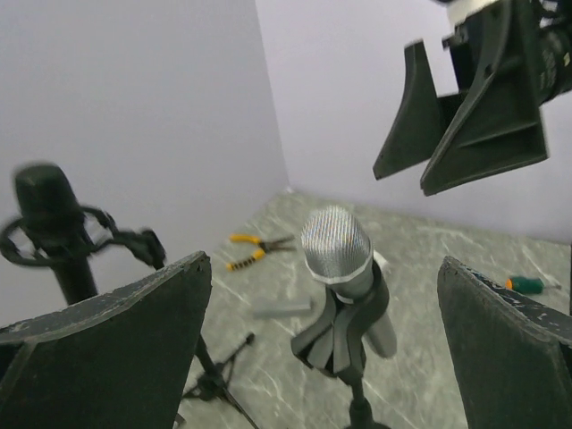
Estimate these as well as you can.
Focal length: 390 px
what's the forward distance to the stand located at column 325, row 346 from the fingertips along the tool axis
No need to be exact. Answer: approx. 26 millimetres
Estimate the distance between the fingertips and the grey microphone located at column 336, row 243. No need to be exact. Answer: approx. 100 millimetres
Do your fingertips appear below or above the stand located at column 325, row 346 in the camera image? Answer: above
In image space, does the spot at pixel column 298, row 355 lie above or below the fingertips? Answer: below
